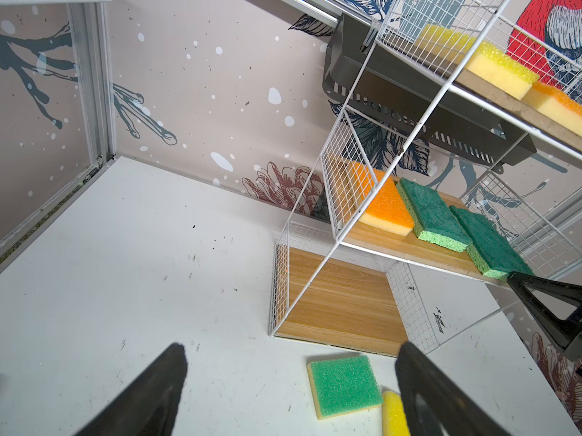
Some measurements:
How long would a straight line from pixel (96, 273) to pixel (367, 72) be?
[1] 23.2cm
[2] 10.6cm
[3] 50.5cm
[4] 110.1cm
3
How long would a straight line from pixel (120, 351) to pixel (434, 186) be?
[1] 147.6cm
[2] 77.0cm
2
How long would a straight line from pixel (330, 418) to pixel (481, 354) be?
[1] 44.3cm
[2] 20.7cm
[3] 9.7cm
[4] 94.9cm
1
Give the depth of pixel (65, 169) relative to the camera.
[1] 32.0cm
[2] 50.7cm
2
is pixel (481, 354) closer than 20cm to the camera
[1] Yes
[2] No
2
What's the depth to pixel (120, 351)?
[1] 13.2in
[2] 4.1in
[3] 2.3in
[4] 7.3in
1
